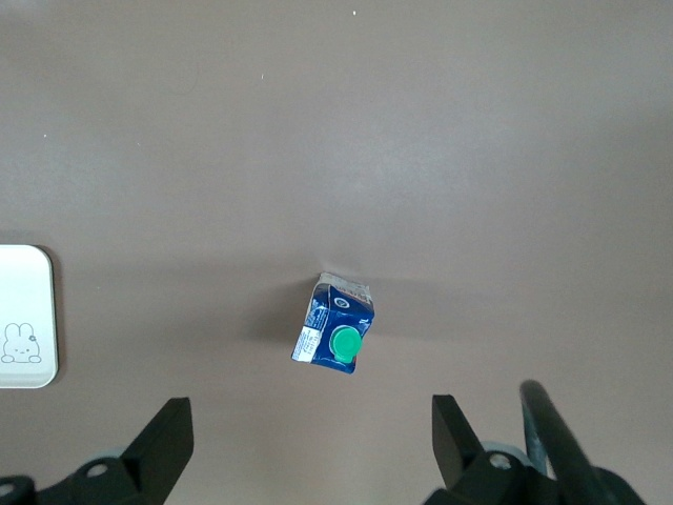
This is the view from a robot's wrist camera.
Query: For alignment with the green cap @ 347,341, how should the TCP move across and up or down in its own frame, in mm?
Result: 22 millimeters to the right, 58 millimeters down
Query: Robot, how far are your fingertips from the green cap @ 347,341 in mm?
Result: 254 millimeters
